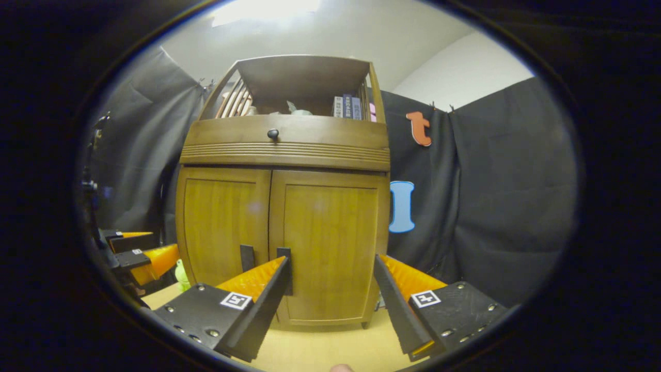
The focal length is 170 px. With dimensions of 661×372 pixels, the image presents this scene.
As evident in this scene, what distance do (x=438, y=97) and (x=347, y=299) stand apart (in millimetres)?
1980

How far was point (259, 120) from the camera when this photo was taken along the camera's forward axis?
0.361m

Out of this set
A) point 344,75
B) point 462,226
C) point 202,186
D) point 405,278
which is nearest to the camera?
point 405,278

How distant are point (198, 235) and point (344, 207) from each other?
1.251 ft

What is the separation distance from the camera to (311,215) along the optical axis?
1.168 ft

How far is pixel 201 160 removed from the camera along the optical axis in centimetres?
31.6

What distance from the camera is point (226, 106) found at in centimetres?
48.9

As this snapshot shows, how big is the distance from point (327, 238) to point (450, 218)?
2.913 ft

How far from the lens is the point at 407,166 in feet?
2.852

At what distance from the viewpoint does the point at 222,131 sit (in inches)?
13.35

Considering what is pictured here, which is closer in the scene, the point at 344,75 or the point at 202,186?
the point at 202,186

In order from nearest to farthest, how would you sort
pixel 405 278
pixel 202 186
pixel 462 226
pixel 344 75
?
pixel 405 278
pixel 202 186
pixel 344 75
pixel 462 226

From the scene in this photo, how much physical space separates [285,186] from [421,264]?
92.7cm

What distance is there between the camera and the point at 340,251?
1.174 ft

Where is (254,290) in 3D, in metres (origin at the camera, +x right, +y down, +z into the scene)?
(-0.051, 0.076, 0.082)

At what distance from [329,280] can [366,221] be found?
18.7 cm

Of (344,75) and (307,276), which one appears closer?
(307,276)

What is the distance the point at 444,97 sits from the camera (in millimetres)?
1121

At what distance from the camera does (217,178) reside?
12.95 inches

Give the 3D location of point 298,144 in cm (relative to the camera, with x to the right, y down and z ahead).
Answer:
(-7.5, -12.0, 36.5)

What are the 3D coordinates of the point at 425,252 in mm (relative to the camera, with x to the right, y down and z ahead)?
(556, 420, 797)

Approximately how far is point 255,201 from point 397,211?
0.719m

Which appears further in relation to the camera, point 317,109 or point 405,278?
point 317,109
